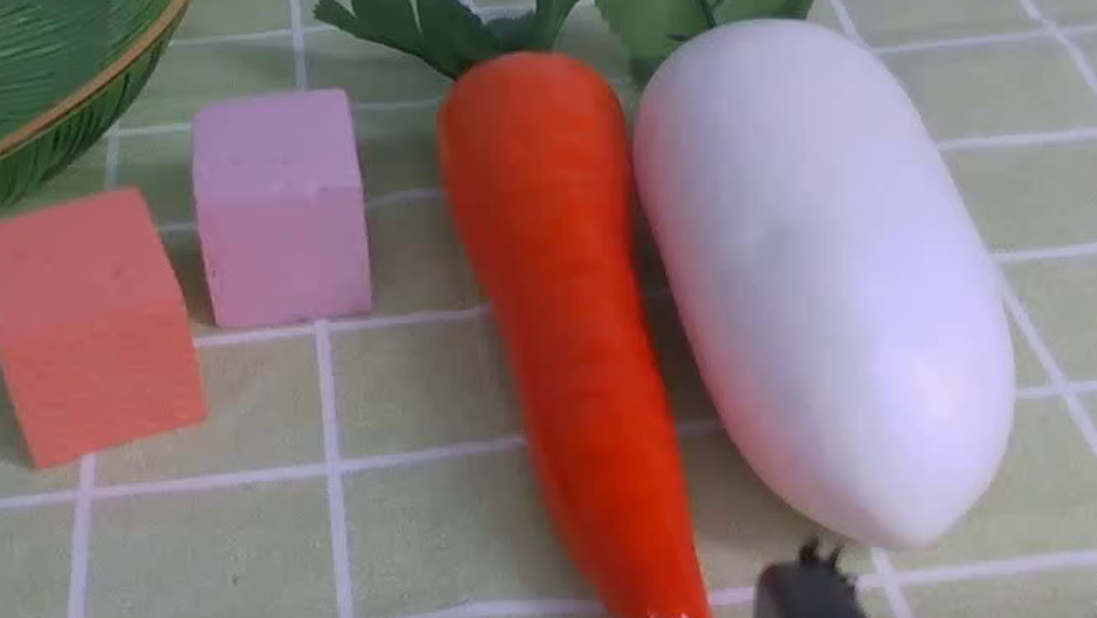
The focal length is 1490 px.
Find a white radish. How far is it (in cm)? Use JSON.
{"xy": [837, 277], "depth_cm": 27.3}
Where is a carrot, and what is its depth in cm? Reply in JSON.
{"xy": [529, 116], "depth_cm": 33.3}
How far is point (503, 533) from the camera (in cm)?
29.6
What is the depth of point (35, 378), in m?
0.293
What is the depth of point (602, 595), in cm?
27.5
